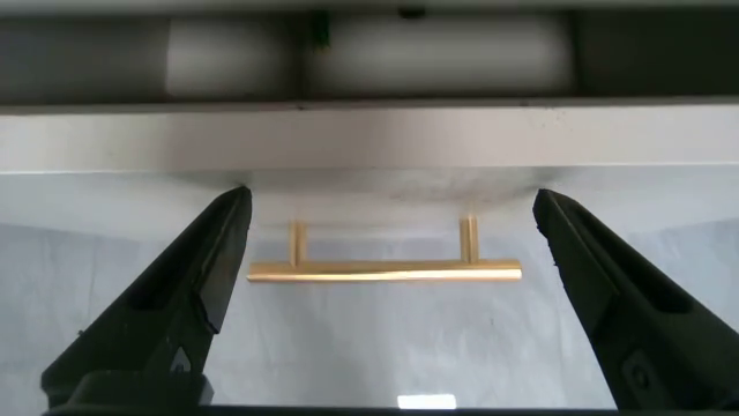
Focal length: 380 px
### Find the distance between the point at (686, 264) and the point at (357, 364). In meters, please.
0.615

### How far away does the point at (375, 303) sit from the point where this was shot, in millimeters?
581

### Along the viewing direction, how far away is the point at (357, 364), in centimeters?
61.1

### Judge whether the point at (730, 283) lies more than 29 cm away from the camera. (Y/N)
Y

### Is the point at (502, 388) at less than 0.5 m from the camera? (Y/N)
N

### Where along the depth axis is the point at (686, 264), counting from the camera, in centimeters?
66.8

